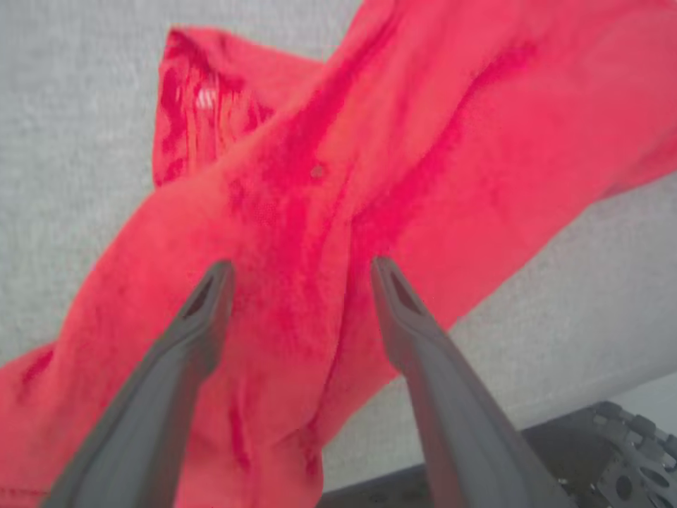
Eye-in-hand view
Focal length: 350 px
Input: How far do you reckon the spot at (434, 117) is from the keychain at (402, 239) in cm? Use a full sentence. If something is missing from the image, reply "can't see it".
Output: can't see it
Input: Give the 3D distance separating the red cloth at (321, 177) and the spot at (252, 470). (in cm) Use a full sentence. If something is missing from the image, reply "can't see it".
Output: The red cloth at (321, 177) and the spot at (252, 470) are 12.0cm apart.
